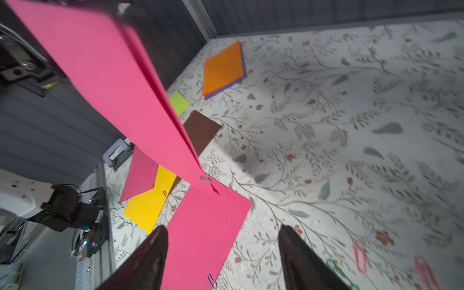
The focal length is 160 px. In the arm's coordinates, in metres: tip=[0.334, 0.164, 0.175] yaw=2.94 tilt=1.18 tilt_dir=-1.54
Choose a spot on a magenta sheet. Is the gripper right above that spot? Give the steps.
Magenta sheet: pixel (202, 238)
Spot straight below the gripper: (289, 258)
Error right in the image ≈ -0.143 m
Error up in the image ≈ 0.033 m
Image right, in the arm's axes = (cos(yaw), sin(yaw)) = (cos(2.94), sin(2.94)) = (-0.980, 0.200)
Image up, in the arm's axes = (-sin(yaw), cos(yaw)) = (-0.200, -0.980)
Move = error right × image right + error up × image up = -0.143 × (-0.980, 0.200) + 0.033 × (-0.200, -0.980) = (0.134, -0.061) m
Target = tip + move = (0.334, 0.164) + (0.134, -0.061) = (0.468, 0.103) m
Distance to move = √(0.134² + (-0.061)²) = 0.147 m
Lined up (within 0.02 m)? 0.147 ≥ 0.02, so no
